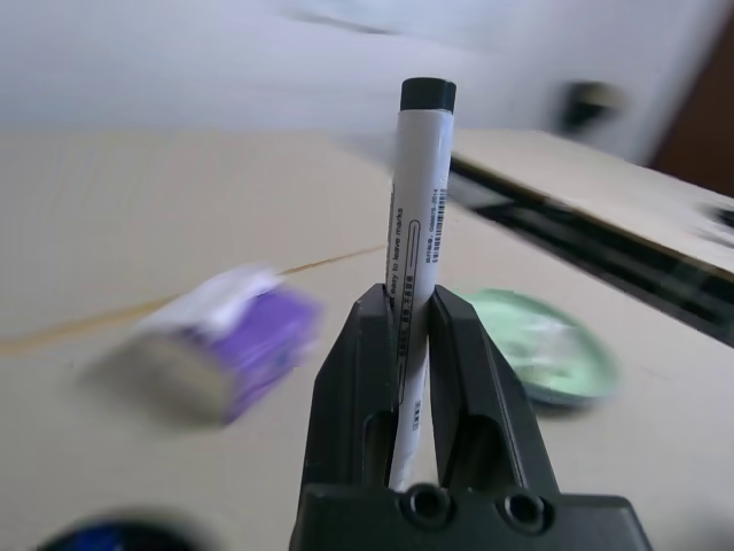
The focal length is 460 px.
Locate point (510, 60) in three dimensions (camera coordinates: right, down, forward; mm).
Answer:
(634, -962, 1959)

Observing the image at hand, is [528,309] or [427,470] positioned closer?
[427,470]

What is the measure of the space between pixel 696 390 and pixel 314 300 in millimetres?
509

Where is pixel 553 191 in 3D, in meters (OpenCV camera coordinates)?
(0.647, -0.305, 1.553)

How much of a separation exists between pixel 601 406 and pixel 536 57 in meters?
2.007

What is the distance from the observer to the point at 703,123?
2.949 metres

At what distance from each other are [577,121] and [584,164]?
0.588 m

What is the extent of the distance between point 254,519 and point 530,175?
5.235 ft

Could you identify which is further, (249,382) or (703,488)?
(703,488)

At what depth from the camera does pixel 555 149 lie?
2.268 m

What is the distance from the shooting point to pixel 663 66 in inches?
110.41

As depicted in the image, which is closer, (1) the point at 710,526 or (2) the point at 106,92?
(1) the point at 710,526

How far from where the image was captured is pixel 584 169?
2.011 m

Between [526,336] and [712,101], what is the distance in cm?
336.5

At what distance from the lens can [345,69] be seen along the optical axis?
1.415m

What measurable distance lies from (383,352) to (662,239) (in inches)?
61.84

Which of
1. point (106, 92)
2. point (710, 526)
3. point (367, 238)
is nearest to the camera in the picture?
point (710, 526)

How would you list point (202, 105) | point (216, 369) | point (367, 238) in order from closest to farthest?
point (216, 369), point (367, 238), point (202, 105)

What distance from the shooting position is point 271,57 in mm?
1227

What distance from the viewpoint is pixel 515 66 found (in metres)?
1.992

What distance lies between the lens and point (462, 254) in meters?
0.751

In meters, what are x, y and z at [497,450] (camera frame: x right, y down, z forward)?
(0.023, 0.030, 0.079)

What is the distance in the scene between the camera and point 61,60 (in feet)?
3.019
